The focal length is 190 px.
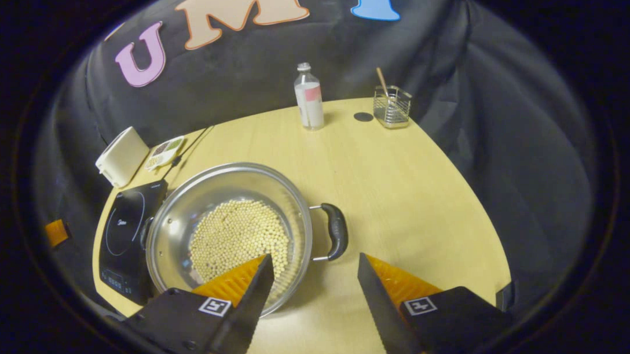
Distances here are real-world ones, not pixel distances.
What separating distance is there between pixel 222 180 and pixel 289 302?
0.791ft

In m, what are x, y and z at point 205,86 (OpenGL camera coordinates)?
(-0.349, 0.332, -0.452)

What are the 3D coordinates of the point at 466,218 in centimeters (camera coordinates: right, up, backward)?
(27.1, -8.1, -24.2)

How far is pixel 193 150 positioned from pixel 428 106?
86.7 centimetres

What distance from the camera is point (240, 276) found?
10.0 cm

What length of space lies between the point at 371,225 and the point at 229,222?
238mm

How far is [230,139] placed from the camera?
0.493 metres

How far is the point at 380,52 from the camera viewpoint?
422 millimetres

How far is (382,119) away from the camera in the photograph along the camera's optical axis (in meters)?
0.434

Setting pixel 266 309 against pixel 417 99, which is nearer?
pixel 266 309

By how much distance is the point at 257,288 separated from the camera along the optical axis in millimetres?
94

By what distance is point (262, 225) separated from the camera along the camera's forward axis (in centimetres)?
28.5

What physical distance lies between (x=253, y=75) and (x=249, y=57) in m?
0.070

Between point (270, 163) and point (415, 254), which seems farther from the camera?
point (270, 163)

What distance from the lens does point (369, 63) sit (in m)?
0.461

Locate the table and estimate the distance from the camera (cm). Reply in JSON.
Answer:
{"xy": [409, 190], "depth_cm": 30.5}

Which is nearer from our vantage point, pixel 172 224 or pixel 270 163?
pixel 172 224

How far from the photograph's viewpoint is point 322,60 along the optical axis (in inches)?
17.66
